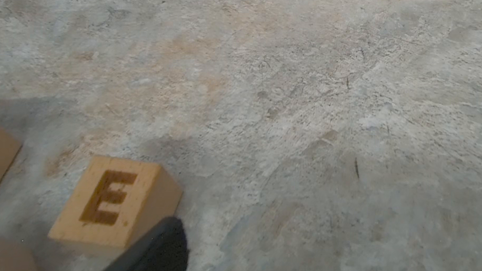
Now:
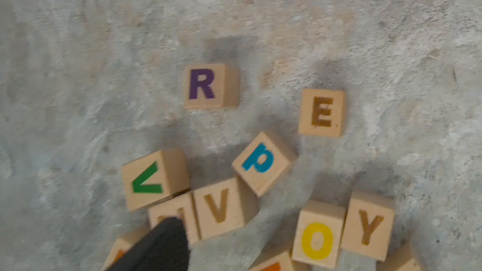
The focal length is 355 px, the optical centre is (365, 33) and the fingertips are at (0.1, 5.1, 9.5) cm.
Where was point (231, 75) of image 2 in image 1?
out of view
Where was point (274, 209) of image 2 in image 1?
out of view
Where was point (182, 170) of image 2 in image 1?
out of view
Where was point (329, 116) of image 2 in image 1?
[118, 205]
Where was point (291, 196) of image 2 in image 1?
out of view
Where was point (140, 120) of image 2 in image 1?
out of view
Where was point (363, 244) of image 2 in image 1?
out of view
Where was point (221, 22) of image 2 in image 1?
[30, 80]
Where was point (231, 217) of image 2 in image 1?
out of view
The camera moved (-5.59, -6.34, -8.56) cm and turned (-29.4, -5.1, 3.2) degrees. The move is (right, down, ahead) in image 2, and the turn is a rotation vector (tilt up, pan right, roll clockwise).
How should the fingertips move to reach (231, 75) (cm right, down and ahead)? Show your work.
Match in image 1: out of view, so can't triangulate
Depth by eye ~ 26.5 cm
Right of the camera ~ -10.0 cm
Down from the camera ~ 2.9 cm
From the fingertips = (right, down, depth) - fingertips = (-10.0, 2.9, 26.5) - (0.1, 5.1, 9.5) = (-10.1, -2.2, 17.0) cm
Between the fingers? no
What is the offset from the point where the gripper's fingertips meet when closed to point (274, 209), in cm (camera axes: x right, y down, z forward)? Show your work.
Match in image 1: out of view, so can't triangulate
Depth by eye ~ 26.1 cm
Right of the camera ~ -6.6 cm
Down from the camera ~ 12.1 cm
From the fingertips = (right, down, depth) - fingertips = (-6.6, 12.1, 26.1) - (0.1, 5.1, 9.5) = (-6.7, 7.0, 16.6) cm
Between the fingers? no
